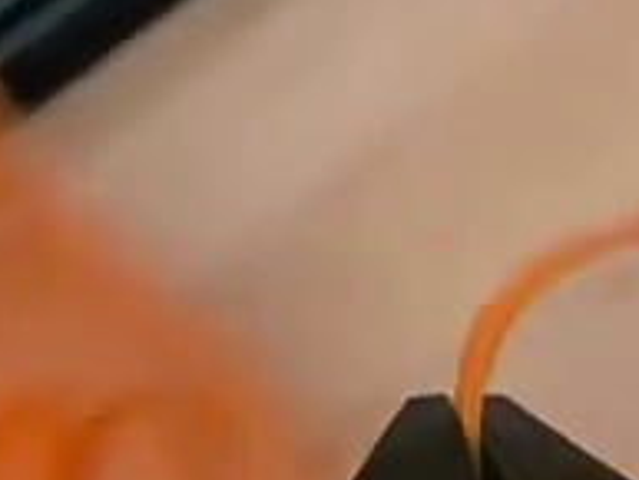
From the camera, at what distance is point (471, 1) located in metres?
0.251

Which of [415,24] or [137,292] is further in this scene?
[415,24]

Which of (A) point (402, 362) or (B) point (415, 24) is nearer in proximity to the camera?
(A) point (402, 362)

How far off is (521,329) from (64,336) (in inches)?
3.99

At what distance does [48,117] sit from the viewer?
0.268 metres

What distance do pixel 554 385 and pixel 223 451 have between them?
7.0cm

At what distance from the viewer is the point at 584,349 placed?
214mm

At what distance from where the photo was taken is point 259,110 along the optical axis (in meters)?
0.254

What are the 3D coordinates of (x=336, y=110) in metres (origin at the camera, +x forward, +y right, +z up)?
(0.249, 0.004, 0.030)

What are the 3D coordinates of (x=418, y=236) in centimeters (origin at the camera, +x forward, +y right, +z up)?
(23.2, 2.2, 0.1)

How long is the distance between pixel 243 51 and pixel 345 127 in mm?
35

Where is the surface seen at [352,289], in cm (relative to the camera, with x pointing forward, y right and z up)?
(23.2, 0.7, -1.1)

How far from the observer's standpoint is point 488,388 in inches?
8.51

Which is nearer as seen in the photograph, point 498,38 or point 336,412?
point 336,412

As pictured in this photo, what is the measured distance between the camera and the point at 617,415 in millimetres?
208

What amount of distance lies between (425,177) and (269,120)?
4.0 cm

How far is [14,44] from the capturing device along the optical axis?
10.06 inches

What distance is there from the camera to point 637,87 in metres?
0.233

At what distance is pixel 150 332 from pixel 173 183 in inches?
1.47

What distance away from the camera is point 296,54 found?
0.844ft
